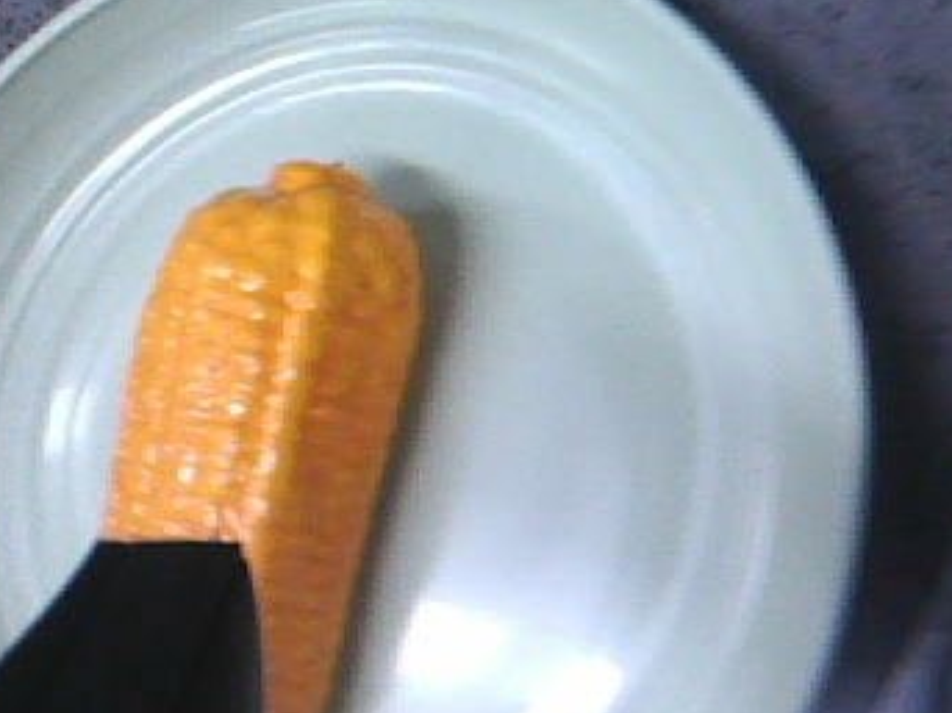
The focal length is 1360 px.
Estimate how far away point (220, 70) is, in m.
0.27
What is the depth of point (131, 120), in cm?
27.4
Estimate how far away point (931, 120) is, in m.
0.24
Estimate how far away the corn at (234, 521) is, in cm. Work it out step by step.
Actual size ≈ 4.2 cm
Opposite edges: (111, 491), (364, 554)
Size in pixels = √((364 - 111)² + (554 - 491)²) = 261 px
Depth = focal length × actual size / size in pixels = 1360 × 4.2 / 261 = 21.9 cm
